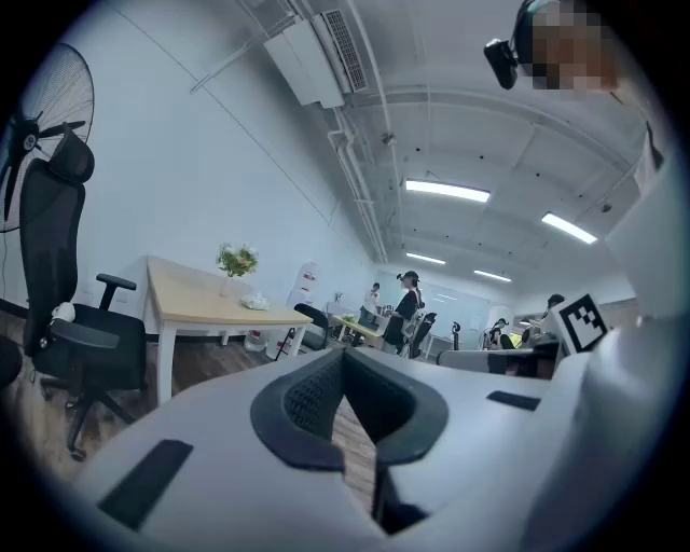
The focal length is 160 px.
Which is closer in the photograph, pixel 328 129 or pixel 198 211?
pixel 198 211

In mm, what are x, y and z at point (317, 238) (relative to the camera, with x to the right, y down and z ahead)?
(-443, -566, 2681)

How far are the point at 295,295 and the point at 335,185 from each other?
6.612ft

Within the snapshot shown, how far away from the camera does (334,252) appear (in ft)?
10.852

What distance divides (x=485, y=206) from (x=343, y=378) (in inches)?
166.49

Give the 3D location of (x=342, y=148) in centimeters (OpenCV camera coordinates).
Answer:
(-2.0, -161.5, 181.1)

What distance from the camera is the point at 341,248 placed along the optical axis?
3.523 meters

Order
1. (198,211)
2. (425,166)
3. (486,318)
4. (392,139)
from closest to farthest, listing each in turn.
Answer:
1. (198,211)
2. (392,139)
3. (425,166)
4. (486,318)

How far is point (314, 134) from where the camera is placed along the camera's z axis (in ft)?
6.094

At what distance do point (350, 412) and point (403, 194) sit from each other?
4066 mm

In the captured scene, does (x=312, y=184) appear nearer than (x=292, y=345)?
No

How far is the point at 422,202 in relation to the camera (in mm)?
3466

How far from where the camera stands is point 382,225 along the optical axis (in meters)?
4.361

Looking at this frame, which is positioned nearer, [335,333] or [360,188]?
[360,188]

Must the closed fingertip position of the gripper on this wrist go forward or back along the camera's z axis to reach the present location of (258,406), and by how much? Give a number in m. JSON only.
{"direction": "back", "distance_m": 0.062}

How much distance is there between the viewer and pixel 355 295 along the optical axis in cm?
483.5

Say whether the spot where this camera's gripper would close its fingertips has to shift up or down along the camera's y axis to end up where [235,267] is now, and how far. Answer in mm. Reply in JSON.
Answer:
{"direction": "up", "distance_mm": 79}

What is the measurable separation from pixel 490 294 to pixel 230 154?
7007mm

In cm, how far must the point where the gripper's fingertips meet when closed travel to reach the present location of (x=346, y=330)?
367.2

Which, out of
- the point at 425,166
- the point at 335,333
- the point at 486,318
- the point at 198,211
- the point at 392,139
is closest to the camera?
the point at 198,211

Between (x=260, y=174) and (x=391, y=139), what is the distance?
148.3 cm

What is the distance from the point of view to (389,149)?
2.340m

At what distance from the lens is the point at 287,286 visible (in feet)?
7.590

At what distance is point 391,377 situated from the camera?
0.070m

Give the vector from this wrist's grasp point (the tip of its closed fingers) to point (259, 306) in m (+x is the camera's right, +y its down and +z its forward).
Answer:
(-0.505, 0.149, 0.774)

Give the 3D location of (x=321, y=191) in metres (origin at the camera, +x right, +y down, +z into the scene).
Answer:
(-0.349, -1.290, 2.414)

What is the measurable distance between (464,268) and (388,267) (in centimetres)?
262.9
